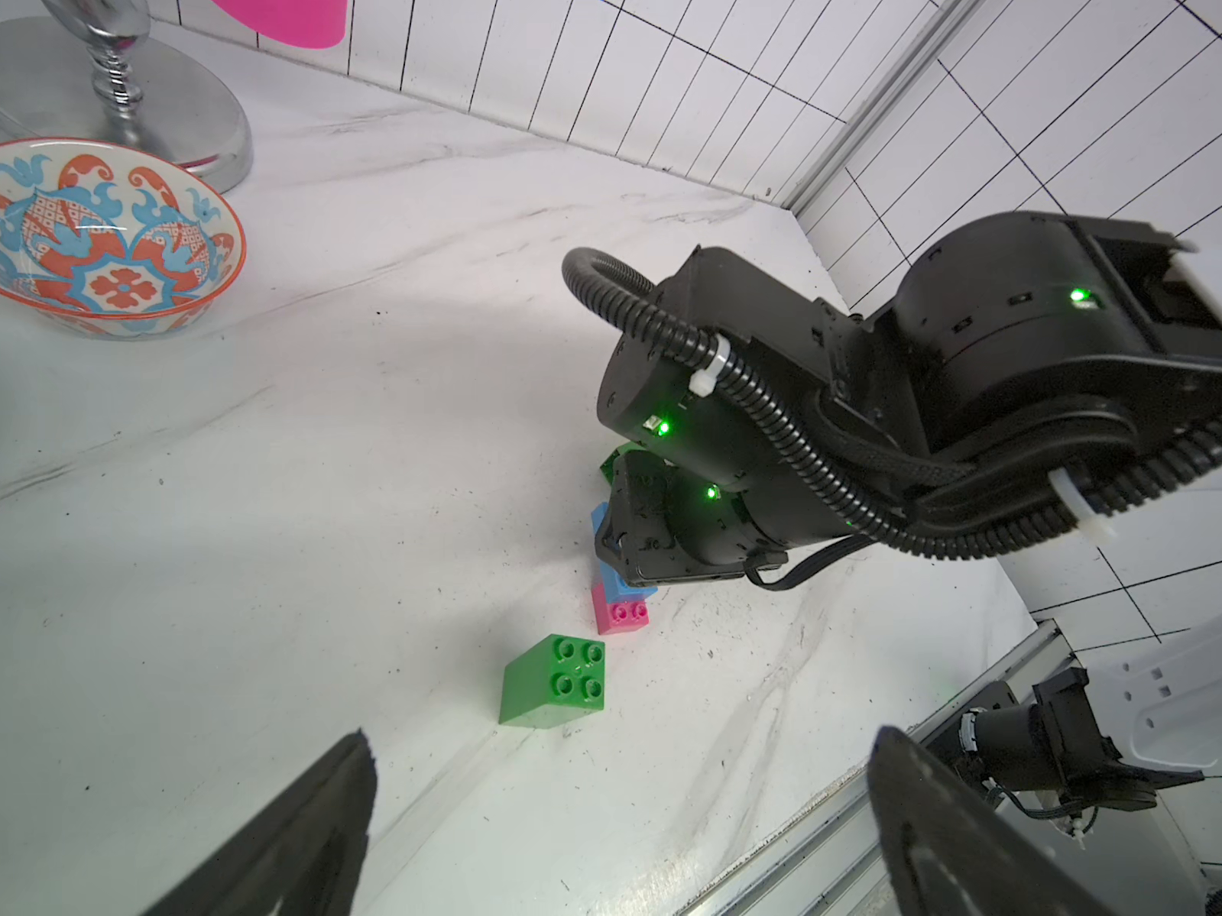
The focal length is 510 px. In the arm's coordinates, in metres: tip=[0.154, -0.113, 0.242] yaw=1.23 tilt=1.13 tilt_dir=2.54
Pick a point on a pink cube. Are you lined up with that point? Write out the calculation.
Pink cube: at (620, 615)
Going straight down, the gripper lands at: (383, 800)
Error right in the image ~ 0.127 m
Error up in the image ~ 0.101 m
Image right, in the arm's axes = (cos(yaw), sin(yaw)) = (cos(1.23), sin(1.23)) = (0.334, 0.942)
Image up, in the arm's axes = (-sin(yaw), cos(yaw)) = (-0.942, 0.334)
Move = error right * image right + error up * image up = 0.127 * (0.334, 0.942) + 0.101 * (-0.942, 0.334) = (-0.053, 0.153) m
New position = tip + move = (0.154, -0.113) + (-0.053, 0.153) = (0.101, 0.040) m
Distance to move = sqrt((-0.053)**2 + 0.153**2) = 0.162 m
Lined up (within 0.02 m)? 0.162 >= 0.02, so no
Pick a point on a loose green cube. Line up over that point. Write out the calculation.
Loose green cube: at (553, 681)
Going straight down, the gripper lands at: (383, 800)
Error right in the image ~ 0.057 m
Error up in the image ~ 0.045 m
Image right, in the arm's axes = (cos(yaw), sin(yaw)) = (cos(1.23), sin(1.23)) = (0.334, 0.942)
Image up, in the arm's axes = (-sin(yaw), cos(yaw)) = (-0.942, 0.334)
Move = error right * image right + error up * image up = 0.057 * (0.334, 0.942) + 0.045 * (-0.942, 0.334) = (-0.023, 0.069) m
New position = tip + move = (0.154, -0.113) + (-0.023, 0.069) = (0.131, -0.044) m
Distance to move = sqrt((-0.023)**2 + 0.069**2) = 0.073 m
Already lined up (within 0.02 m)? 0.073 >= 0.02, so no
